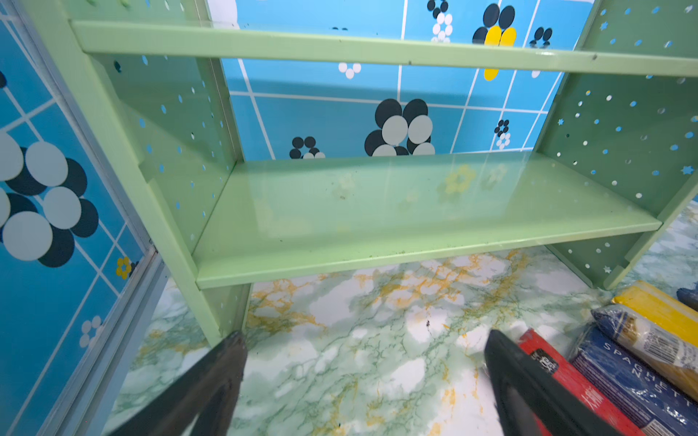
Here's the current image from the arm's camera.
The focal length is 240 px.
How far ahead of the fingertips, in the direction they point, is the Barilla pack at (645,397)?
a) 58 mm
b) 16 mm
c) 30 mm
a) 58 mm
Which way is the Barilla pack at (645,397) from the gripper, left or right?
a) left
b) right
b) right
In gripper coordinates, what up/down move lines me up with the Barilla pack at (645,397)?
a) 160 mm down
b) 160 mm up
a) 160 mm down
